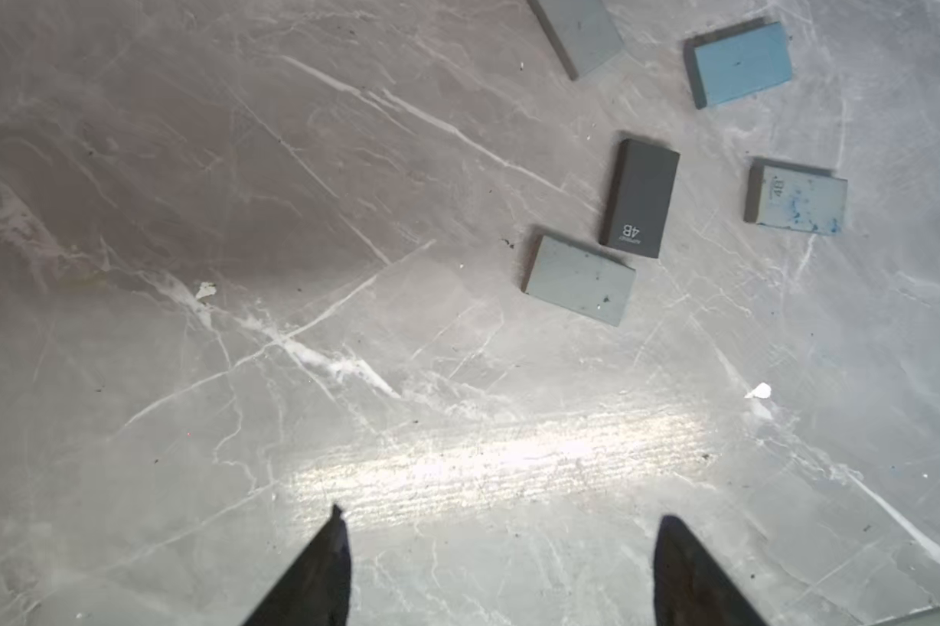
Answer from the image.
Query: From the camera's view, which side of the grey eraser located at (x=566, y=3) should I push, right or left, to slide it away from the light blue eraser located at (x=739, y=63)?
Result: right
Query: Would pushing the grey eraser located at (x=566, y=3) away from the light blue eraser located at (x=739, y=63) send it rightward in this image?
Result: no
